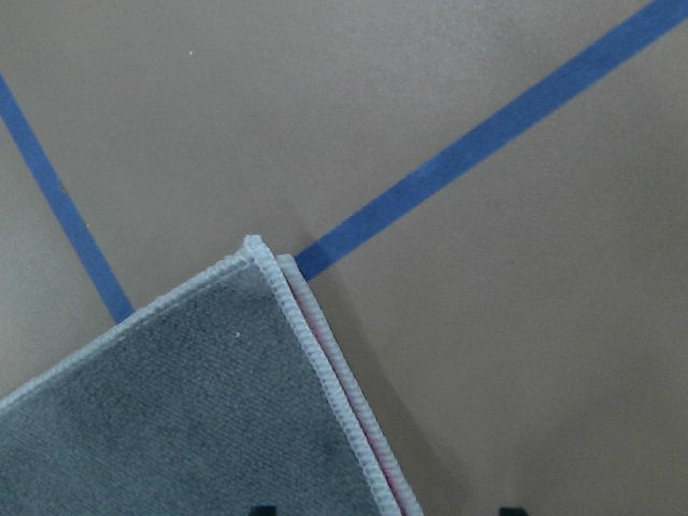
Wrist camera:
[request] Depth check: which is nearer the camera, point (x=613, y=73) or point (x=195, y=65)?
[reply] point (x=613, y=73)
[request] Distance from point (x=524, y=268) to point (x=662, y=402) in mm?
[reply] 55 mm
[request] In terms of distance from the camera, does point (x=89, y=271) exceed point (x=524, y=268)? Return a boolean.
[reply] true
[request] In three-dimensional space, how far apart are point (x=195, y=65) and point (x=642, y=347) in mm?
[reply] 180 mm
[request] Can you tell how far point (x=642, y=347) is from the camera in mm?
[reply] 146 mm
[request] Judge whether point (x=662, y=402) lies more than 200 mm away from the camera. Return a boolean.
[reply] false
